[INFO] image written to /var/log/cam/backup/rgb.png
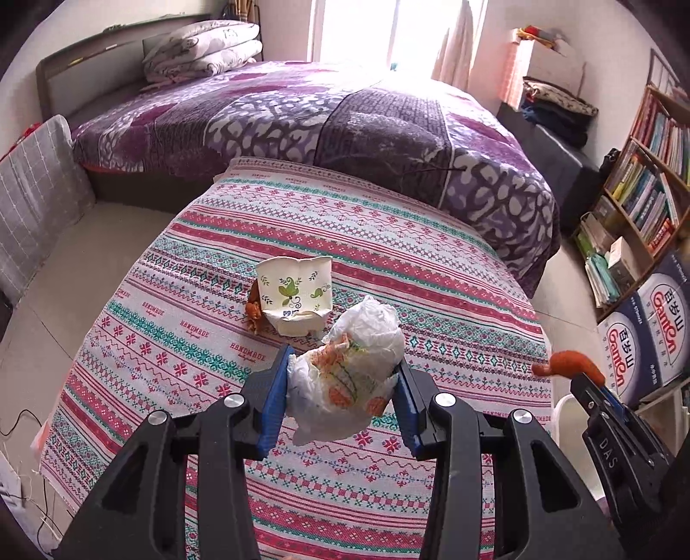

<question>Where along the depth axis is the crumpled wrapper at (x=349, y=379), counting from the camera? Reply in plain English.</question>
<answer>About 3.6 inches from the camera.</answer>
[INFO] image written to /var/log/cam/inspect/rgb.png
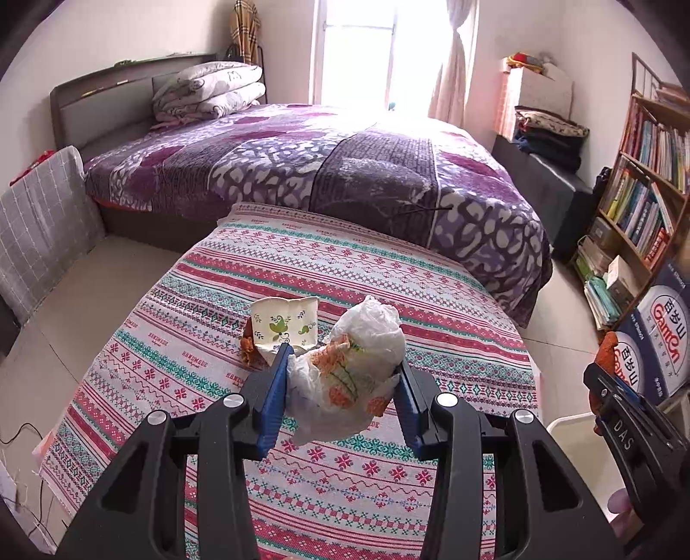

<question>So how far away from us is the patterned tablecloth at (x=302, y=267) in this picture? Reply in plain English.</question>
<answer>16.0 inches.</answer>
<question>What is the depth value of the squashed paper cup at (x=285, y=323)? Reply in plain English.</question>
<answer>Close to 12.2 inches.</answer>
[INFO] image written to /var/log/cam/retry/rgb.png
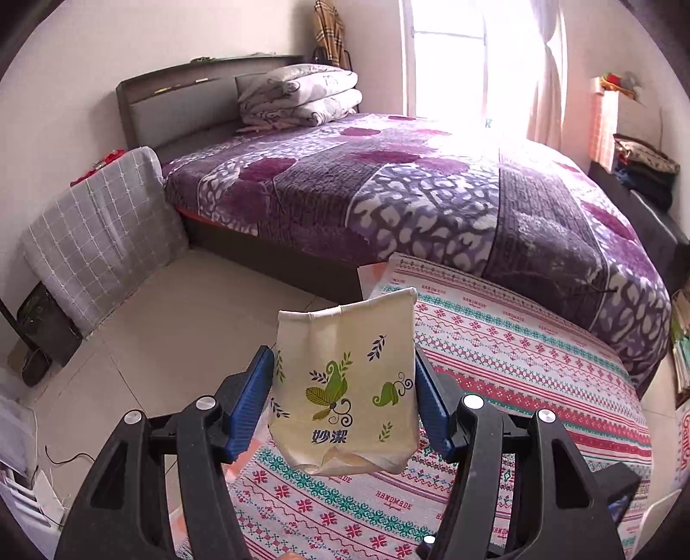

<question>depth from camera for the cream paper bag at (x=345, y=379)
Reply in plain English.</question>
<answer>Around 4.0 inches.</answer>
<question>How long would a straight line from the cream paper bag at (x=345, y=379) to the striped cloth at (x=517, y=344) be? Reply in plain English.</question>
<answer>Around 13.2 inches.</answer>
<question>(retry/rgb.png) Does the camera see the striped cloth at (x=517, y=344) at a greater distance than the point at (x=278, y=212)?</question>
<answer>No</answer>
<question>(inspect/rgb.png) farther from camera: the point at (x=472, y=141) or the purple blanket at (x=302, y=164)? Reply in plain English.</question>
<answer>The point at (x=472, y=141) is further away.</answer>
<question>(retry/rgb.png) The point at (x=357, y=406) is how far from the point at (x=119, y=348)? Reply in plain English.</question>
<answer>My estimate is 38.2 inches.</answer>
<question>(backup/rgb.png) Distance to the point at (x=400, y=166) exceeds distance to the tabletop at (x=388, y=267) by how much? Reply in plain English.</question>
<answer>My estimate is 4.8 inches.</answer>
